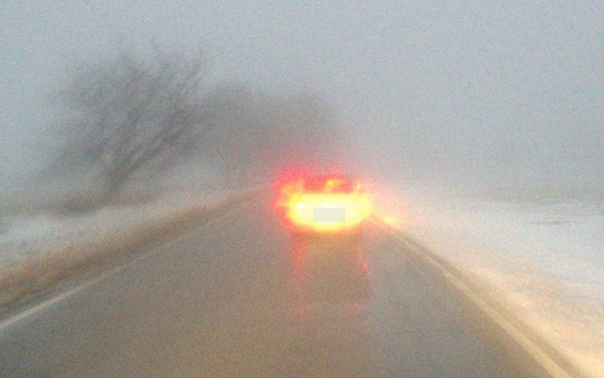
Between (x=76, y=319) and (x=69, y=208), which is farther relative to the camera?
(x=69, y=208)

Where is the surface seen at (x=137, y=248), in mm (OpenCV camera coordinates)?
(-3238, 1113, 19188)

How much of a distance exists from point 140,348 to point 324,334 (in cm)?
161

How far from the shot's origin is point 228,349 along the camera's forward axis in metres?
8.07

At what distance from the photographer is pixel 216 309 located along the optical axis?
34.5ft

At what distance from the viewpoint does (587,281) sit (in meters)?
13.6

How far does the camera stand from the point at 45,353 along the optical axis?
8.13 meters

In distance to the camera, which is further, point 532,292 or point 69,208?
point 69,208

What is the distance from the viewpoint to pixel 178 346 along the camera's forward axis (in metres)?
8.35

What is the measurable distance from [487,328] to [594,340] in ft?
3.27

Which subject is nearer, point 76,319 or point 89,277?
point 76,319

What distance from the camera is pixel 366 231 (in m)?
20.9

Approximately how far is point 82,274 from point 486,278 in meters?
6.13

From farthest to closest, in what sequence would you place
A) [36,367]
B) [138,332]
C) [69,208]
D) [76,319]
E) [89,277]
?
[69,208] → [89,277] → [76,319] → [138,332] → [36,367]

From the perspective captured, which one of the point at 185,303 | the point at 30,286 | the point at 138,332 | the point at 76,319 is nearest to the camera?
the point at 138,332

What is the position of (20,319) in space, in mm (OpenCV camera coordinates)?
(-2867, 1269, 10080)

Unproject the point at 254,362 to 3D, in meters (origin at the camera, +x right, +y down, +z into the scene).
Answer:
(-0.36, 1.29, 7.54)

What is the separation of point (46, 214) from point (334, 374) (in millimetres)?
27197

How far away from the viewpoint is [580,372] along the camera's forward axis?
703 centimetres

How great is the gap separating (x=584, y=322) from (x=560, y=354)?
160cm

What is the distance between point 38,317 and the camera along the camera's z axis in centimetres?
1017

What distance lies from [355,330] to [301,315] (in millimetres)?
1199

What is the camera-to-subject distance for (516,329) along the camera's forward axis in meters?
8.84
